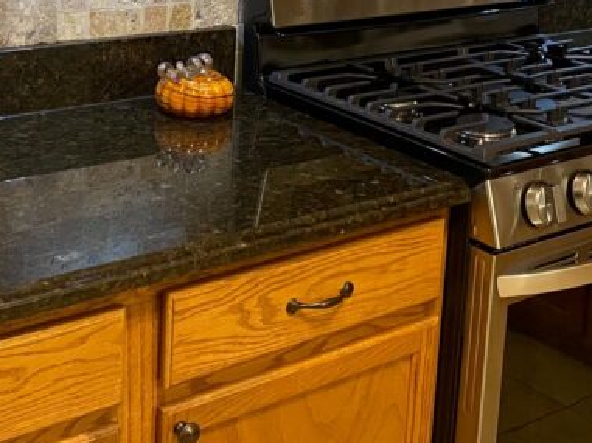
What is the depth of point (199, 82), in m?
1.992
